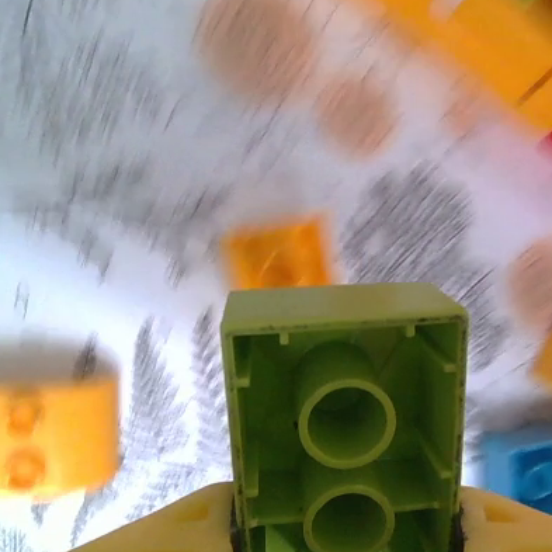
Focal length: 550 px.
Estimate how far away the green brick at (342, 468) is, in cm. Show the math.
True span ≈ 3.1 cm
Edge pixels: (233, 468), (458, 468)
Apparent span = 458 - 233 = 225 px
Depth = focal length · true span / apparent span = 550 · 3.1 / 225 = 7.6 cm
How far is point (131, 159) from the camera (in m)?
0.17
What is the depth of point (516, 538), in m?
0.07
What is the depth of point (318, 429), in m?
0.08
